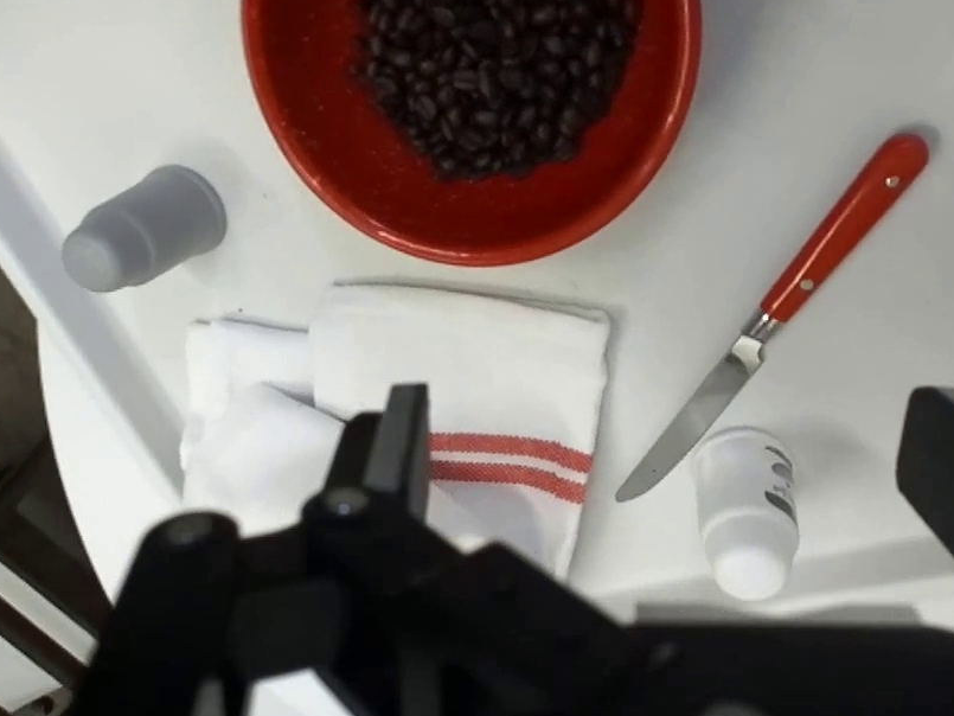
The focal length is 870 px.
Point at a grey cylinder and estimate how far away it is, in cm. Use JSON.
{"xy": [147, 228], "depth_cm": 38.4}
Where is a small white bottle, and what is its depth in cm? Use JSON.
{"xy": [744, 517], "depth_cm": 36.4}
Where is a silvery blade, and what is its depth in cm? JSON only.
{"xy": [698, 410], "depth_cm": 40.2}
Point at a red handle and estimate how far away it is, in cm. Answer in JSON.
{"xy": [839, 232], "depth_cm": 34.2}
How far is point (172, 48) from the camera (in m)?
0.396
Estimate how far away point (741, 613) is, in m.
0.431
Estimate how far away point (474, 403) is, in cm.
41.7
